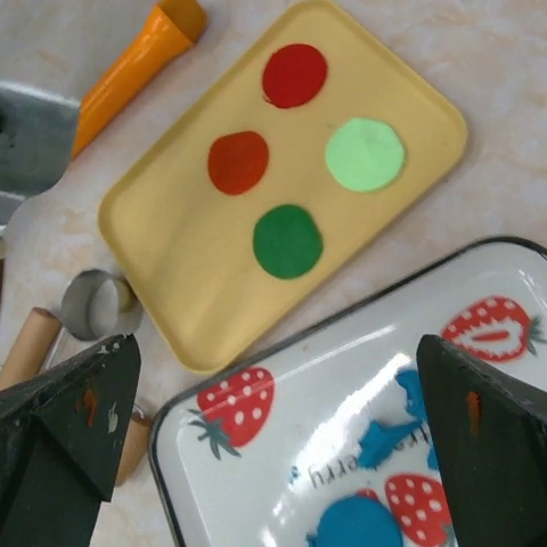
[request] Drag the yellow tray at (174,227) horizontally toward the nearest side edge of the frame. Which of its sides is at the front, left or right?
[A] right [B] left
[reply] B
[request] Is the yellow tray at (174,227) neither right of the centre nor in the exact middle of the photo?
[A] no [B] yes
[reply] B
